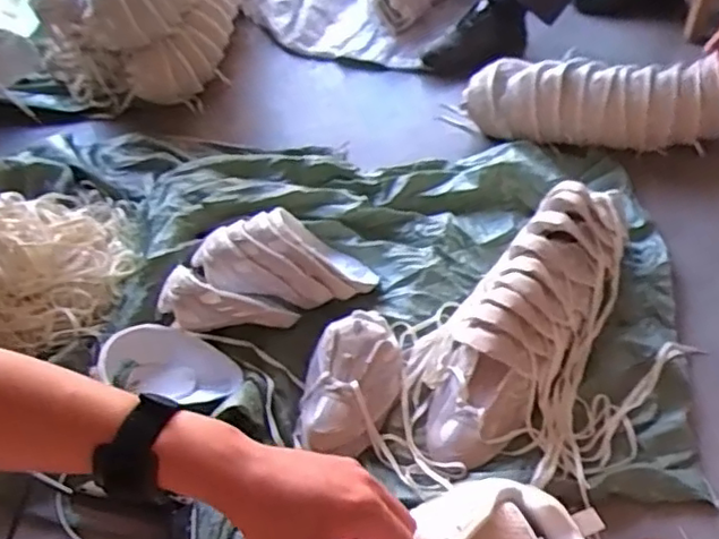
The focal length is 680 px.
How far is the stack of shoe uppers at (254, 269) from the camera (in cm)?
113.0
